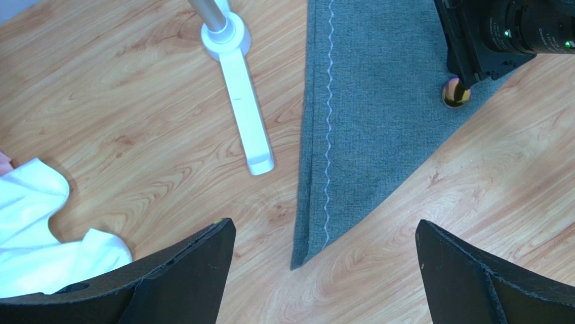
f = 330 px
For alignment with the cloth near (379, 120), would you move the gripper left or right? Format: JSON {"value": "right"}
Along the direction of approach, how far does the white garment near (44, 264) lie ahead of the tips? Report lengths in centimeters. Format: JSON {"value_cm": 8.9}
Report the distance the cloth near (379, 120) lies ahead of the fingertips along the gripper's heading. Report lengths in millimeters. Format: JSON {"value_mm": 247}
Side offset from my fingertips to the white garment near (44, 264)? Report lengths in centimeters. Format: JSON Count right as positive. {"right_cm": -33.0}
